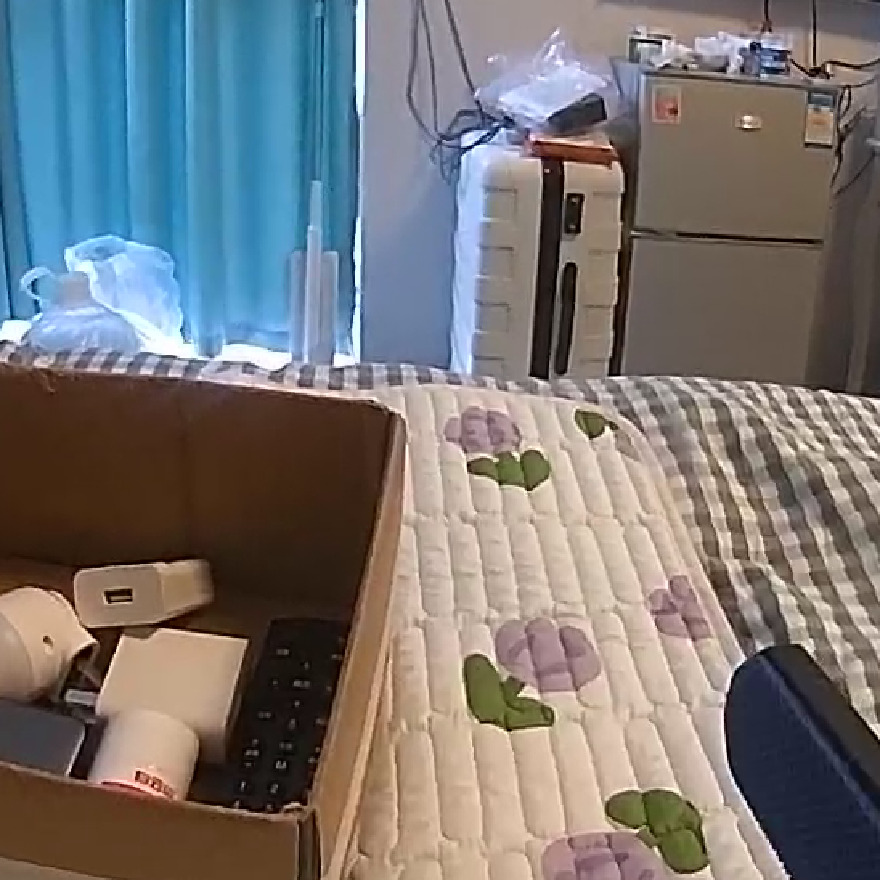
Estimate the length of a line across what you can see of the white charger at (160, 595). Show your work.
Actual size ≈ 5.7 cm
Edges: (71, 602), (212, 591)
Size in pixels = √((212 - 71)² + (602 - 591)²) = 141 px
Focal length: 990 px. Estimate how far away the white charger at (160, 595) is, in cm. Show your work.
Distance from the camera = focal length × actual size / size in pixels = 990 × 5.7 / 141 = 40.0 cm
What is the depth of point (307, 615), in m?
0.41
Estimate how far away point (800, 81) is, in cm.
162.2
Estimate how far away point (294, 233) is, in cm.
229.7
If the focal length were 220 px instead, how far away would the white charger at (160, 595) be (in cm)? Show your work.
Distance from the camera = focal length × actual size / size in pixels = 220 × 5.7 / 141 = 8.9 cm
